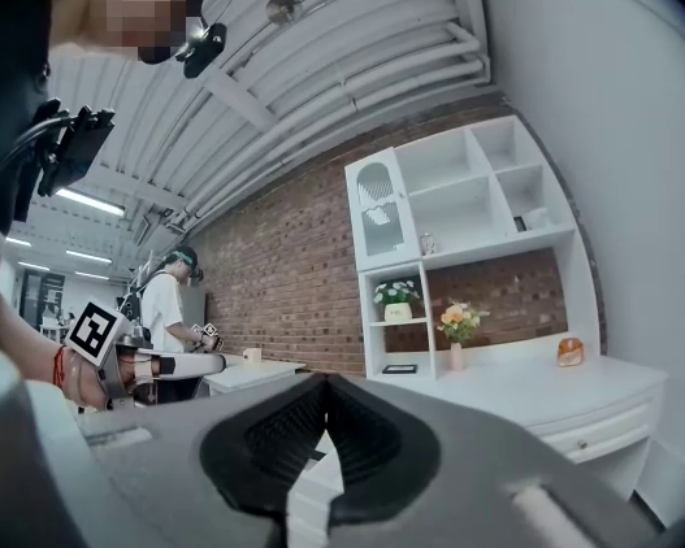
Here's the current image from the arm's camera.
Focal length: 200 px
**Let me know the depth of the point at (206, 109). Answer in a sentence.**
That's 1.30 metres.

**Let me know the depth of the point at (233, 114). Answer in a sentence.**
That's 1.45 metres.

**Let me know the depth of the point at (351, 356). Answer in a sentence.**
That's 1.22 metres.

